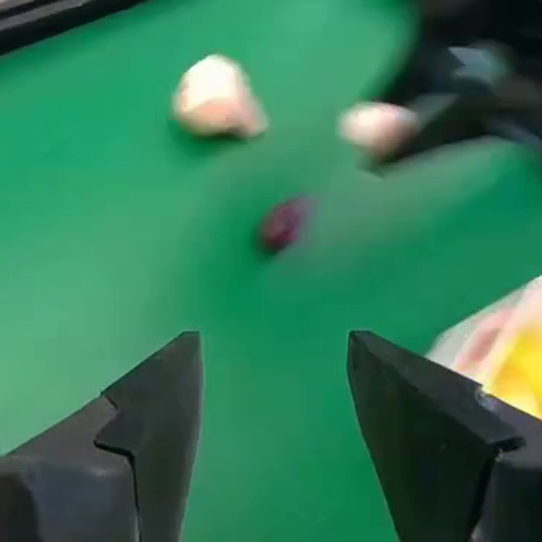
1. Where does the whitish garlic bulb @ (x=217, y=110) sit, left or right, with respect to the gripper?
left
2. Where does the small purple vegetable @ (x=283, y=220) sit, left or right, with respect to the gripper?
right
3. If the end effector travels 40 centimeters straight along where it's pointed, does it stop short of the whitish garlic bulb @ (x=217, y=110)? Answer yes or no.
no
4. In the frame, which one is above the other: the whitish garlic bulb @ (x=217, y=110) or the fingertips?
the whitish garlic bulb @ (x=217, y=110)
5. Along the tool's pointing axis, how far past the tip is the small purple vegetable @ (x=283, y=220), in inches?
approx. 8.0 inches
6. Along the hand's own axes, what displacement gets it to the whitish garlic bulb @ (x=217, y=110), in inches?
0.8 inches left / 1.9 inches up / 9.3 inches forward
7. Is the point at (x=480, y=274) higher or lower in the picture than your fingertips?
higher
